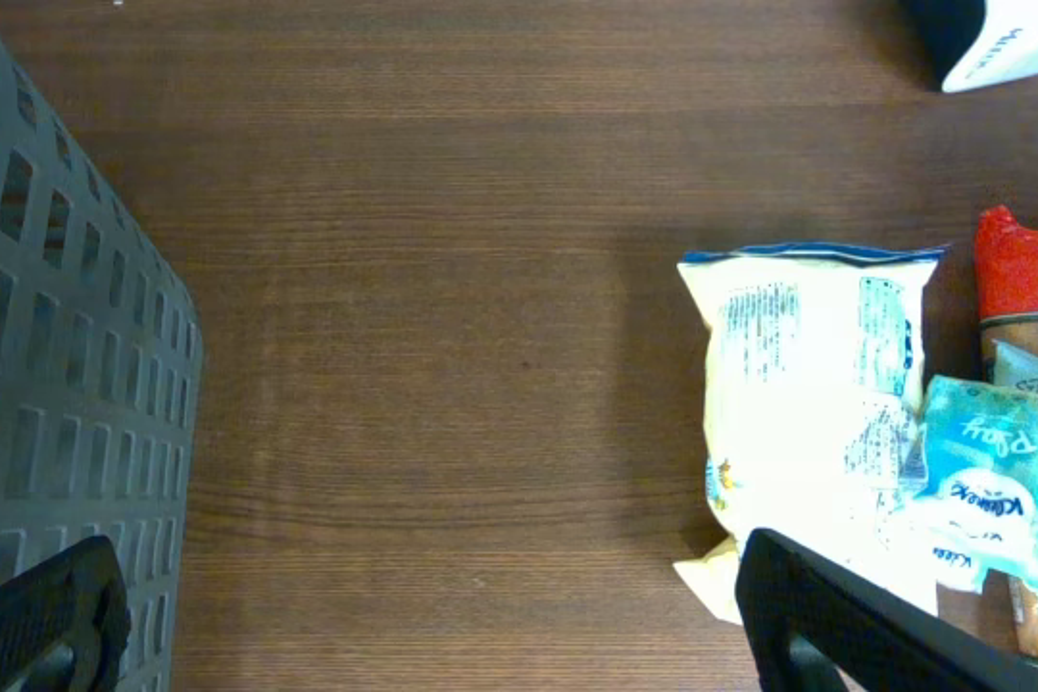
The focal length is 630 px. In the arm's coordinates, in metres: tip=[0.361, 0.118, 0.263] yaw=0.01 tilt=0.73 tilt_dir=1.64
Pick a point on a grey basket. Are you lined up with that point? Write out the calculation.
Grey basket: pixel (16, 371)
Where the gripper would land if lowered vertically: (458, 534)
Gap right in the picture ~ -0.123 m
Gap up in the picture ~ 0.047 m
Picture right, in the arm's axes = (cos(yaw), sin(yaw)) = (cos(0.01), sin(0.01)) = (1.000, 0.010)
Picture up, in the arm's axes = (-sin(yaw), cos(yaw)) = (-0.010, 1.000)
Move = gap right * picture right + gap up * picture up = -0.123 * (1.000, 0.010) + 0.047 * (-0.010, 1.000) = (-0.123, 0.046) m
Goal = tip + move = (0.361, 0.118) + (-0.123, 0.046) = (0.238, 0.164) m
Length of the move = sqrt((-0.123)**2 + 0.046**2) = 0.131 m
Lined up (within 0.02 m)? 0.131 >= 0.02, so no
